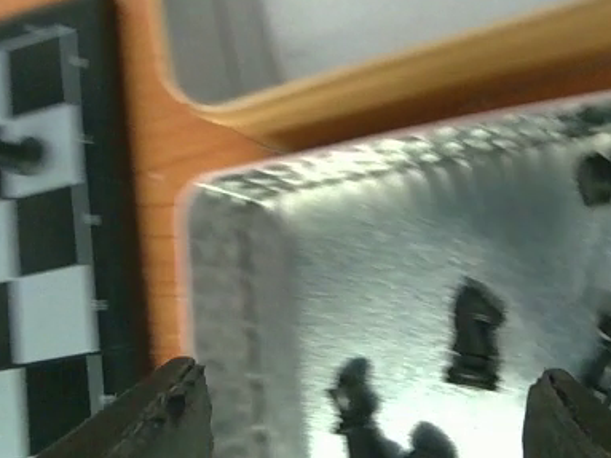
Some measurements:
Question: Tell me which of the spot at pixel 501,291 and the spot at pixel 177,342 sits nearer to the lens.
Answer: the spot at pixel 501,291

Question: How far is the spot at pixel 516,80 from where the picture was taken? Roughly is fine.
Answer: 0.20m

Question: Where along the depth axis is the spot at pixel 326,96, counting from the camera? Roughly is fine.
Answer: 0.18m

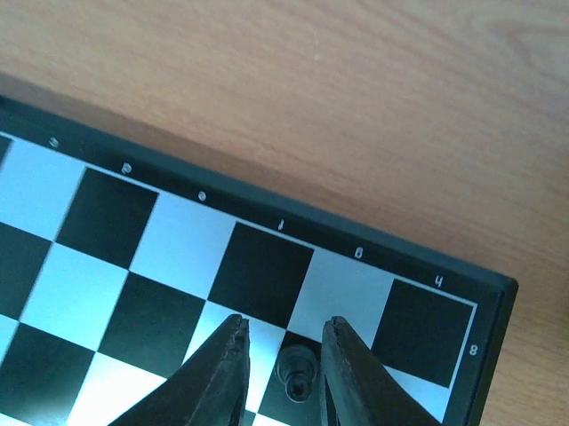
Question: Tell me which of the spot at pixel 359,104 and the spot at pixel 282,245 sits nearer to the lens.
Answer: the spot at pixel 282,245

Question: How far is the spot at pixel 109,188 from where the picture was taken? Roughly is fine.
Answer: 0.13m

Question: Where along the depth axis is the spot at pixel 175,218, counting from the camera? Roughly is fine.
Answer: 0.13m

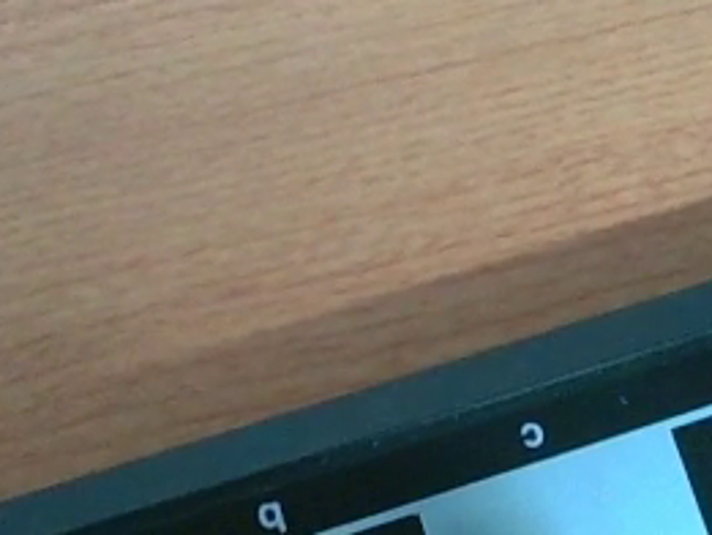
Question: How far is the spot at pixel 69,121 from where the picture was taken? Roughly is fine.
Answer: 0.15m

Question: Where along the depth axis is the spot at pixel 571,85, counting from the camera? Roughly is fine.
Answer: 0.15m

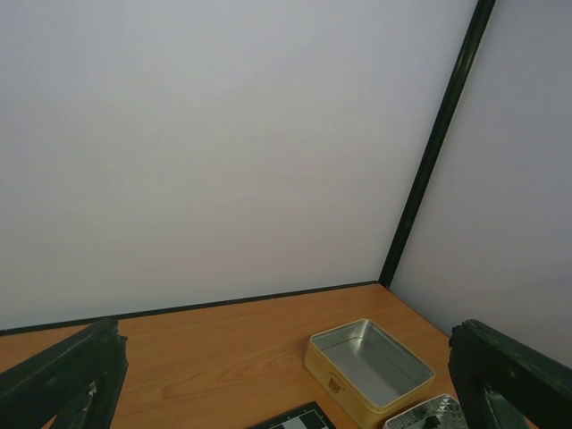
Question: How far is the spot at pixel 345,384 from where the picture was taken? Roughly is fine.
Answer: 0.59m

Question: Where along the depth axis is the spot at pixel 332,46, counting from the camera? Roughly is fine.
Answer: 0.72m

